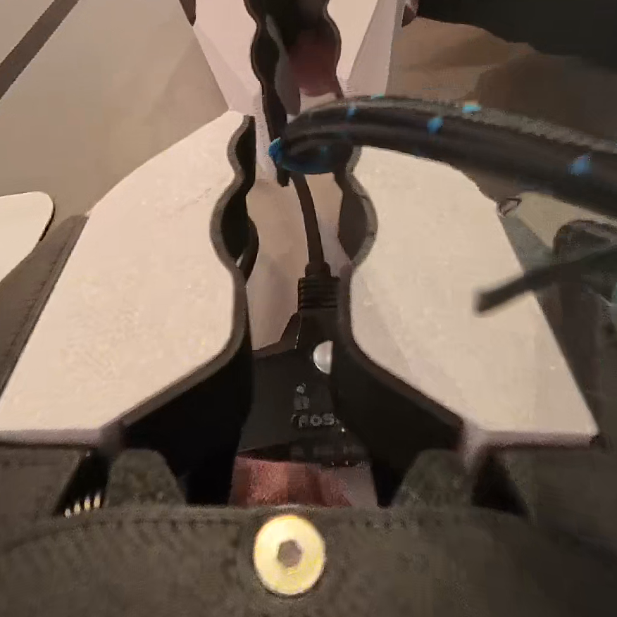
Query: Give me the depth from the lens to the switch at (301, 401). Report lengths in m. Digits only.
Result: 0.226
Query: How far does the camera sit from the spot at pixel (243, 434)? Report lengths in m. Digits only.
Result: 0.224
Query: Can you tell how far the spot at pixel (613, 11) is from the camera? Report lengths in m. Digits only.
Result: 0.260
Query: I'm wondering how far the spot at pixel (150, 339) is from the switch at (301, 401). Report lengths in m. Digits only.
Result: 0.153
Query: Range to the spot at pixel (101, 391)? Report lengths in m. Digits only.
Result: 0.071
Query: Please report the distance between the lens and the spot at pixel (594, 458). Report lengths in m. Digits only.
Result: 0.067
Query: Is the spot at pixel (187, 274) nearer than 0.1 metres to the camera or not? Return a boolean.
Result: True
